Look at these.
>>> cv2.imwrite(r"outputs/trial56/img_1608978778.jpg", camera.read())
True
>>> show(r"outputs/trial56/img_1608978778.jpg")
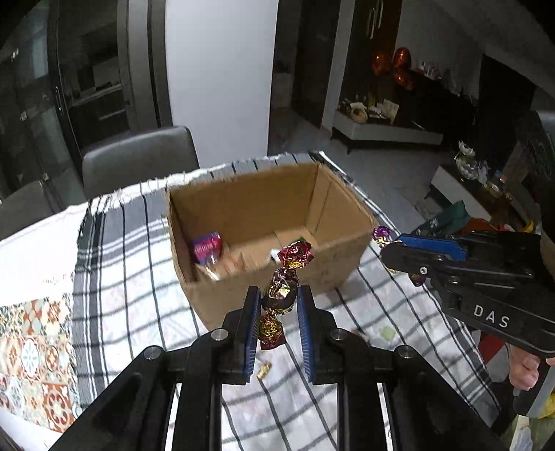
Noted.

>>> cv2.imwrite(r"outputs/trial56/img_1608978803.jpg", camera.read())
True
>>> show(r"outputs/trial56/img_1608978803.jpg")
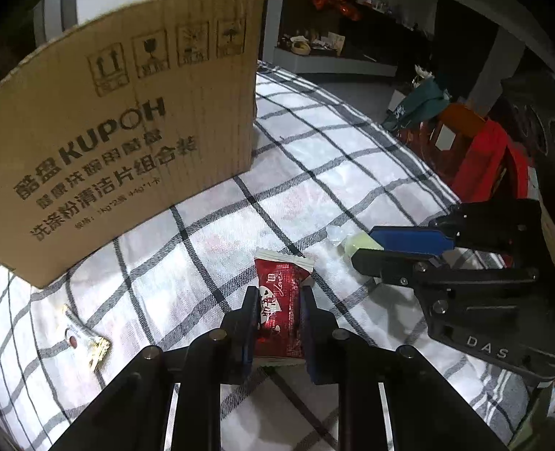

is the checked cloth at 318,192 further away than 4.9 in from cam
yes

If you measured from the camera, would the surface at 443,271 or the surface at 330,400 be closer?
the surface at 443,271

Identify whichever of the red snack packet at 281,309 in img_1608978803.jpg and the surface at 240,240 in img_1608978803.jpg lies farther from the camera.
the surface at 240,240 in img_1608978803.jpg

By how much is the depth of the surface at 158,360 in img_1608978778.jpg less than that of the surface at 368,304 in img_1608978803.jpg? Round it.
3 in

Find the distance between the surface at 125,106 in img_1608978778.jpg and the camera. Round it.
approx. 42 in

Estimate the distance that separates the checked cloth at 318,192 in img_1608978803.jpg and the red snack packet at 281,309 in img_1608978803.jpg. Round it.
approx. 4 in

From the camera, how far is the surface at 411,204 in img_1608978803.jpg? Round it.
approx. 8 in

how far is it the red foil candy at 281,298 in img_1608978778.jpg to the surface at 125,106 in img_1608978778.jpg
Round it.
approx. 64 in

